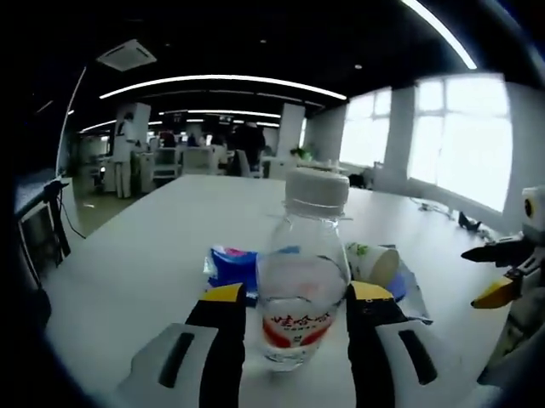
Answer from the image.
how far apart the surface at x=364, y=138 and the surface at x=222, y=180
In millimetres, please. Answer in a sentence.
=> Taking depth into account, the surface at x=364, y=138 and the surface at x=222, y=180 are 3626 mm apart.
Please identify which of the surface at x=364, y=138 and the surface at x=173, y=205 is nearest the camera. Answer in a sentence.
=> Between the surface at x=364, y=138 and the surface at x=173, y=205, the one more in the foreground is the surface at x=173, y=205.
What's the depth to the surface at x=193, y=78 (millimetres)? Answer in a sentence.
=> The surface at x=193, y=78 is at a depth of 2818 mm.
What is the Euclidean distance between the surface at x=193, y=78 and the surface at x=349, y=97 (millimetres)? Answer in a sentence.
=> Measured in 3D, the distance from the surface at x=193, y=78 to the surface at x=349, y=97 is 3865 mm.
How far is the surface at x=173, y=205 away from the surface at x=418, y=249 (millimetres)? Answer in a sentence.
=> The segment joining the surface at x=173, y=205 and the surface at x=418, y=249 has a length of 733 mm.
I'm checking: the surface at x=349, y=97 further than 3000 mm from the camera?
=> Yep
